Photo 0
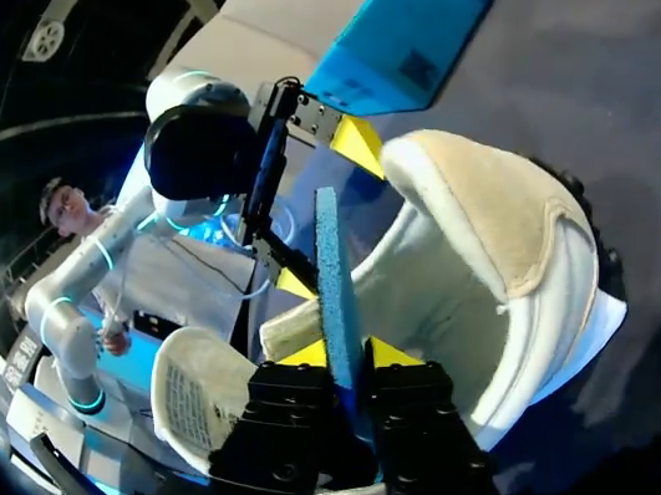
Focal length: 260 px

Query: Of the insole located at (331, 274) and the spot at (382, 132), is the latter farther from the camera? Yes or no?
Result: yes
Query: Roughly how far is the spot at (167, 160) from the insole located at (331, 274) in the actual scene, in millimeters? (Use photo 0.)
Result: 139 mm
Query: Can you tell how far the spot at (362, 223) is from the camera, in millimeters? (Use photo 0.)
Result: 334 mm
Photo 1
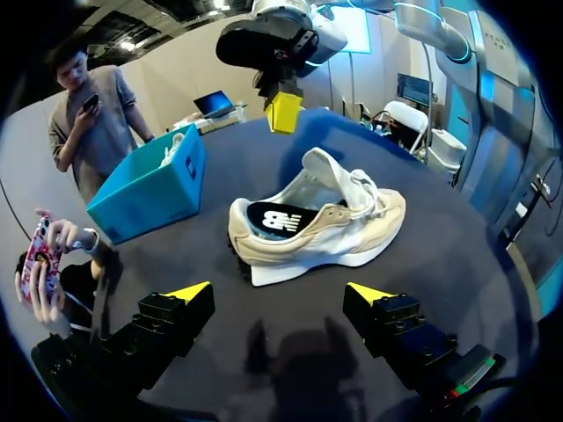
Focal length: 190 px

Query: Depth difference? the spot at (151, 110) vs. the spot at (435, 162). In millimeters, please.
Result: 317 mm
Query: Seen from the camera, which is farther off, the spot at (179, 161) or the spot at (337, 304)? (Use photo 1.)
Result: the spot at (179, 161)
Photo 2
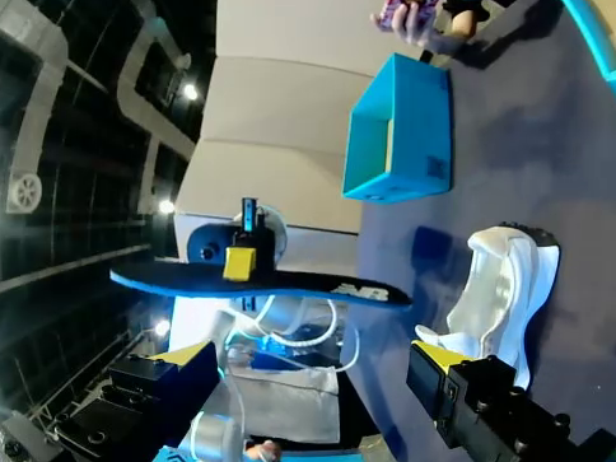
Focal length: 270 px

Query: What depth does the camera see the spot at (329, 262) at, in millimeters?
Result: 2115 mm
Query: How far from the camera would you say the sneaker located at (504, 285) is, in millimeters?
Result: 276 mm
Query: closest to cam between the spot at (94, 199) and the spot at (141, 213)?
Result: the spot at (94, 199)
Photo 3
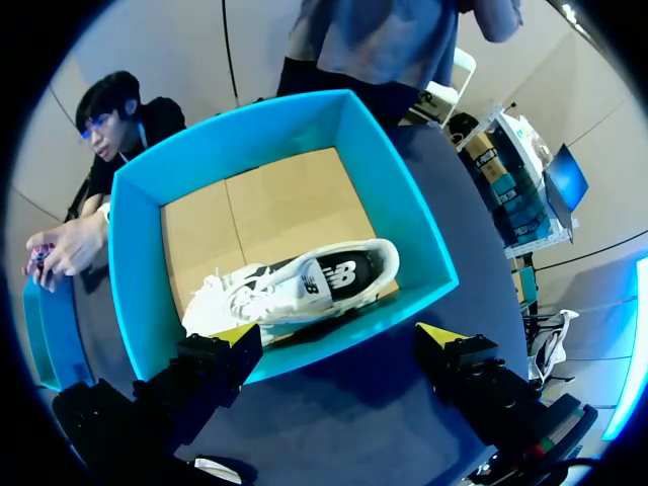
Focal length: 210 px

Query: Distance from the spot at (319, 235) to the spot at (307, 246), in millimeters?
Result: 26 mm
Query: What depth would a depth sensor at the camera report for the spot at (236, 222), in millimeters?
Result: 312 mm
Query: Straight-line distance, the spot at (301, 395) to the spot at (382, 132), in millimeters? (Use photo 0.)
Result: 397 mm
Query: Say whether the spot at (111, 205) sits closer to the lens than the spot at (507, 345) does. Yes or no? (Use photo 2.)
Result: no
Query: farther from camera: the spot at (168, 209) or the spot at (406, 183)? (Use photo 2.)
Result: the spot at (168, 209)
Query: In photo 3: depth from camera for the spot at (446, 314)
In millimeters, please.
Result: 341 mm
